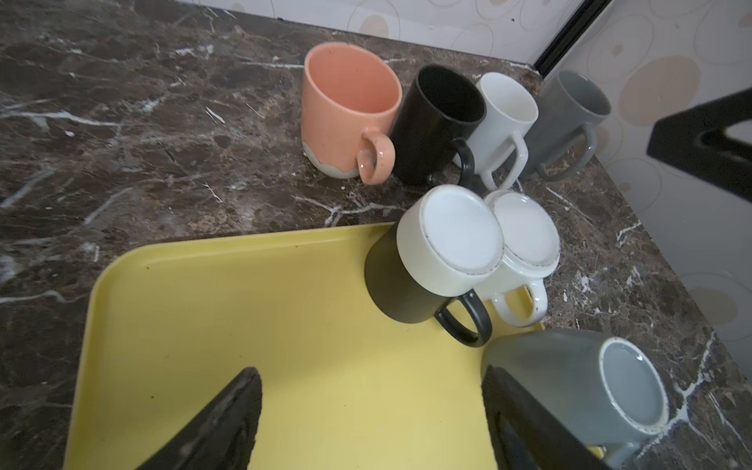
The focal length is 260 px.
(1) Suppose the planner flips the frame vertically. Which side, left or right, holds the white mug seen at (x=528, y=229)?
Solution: Right.
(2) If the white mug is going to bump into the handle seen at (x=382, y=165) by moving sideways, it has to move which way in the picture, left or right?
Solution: Left.
